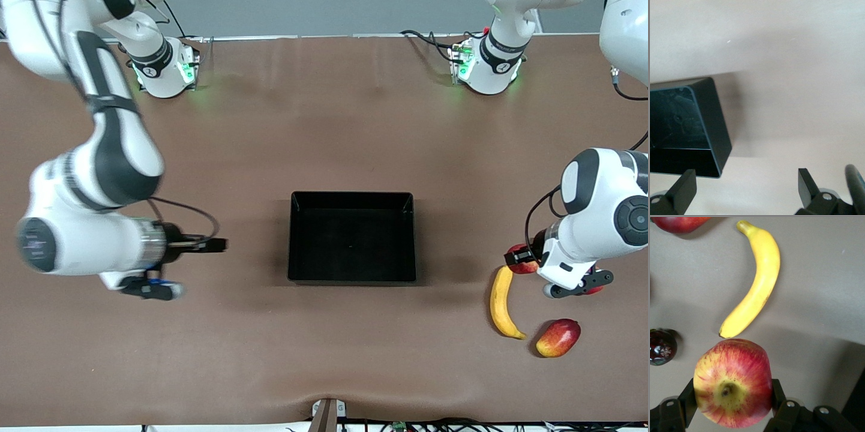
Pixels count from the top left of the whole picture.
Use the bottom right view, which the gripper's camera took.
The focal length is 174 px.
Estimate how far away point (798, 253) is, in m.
0.285
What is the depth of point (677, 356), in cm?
34.3
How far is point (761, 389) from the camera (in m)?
0.130
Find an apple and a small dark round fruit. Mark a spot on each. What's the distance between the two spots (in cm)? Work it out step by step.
Apple: at (731, 383), depth ≈ 13.1 cm
Small dark round fruit: at (658, 347), depth ≈ 28.6 cm
Offset across the image ≈ 13.4 cm
Depth offset = 28.6 − 13.1 = 15.5 cm
Distance = √(offset across the image² + depth offset²) = √(13.4² + 15.5²) = 20.5 cm
